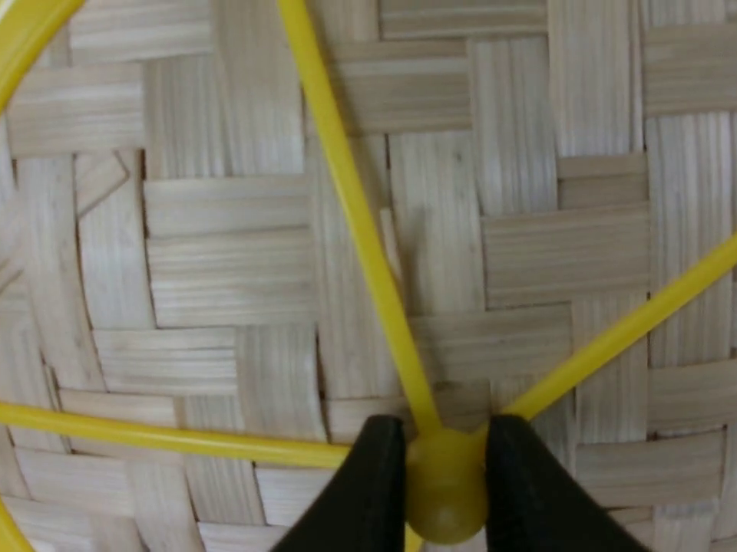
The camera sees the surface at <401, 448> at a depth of 10.7 cm.
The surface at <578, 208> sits 12.7 cm from the camera.
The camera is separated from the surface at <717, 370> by 13.1 cm.
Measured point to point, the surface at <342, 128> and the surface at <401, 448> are 5.7 cm apart.
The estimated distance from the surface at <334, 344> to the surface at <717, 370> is 7.4 cm.
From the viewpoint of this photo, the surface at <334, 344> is 13.5 cm away.
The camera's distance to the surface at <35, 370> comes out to 14.2 cm.
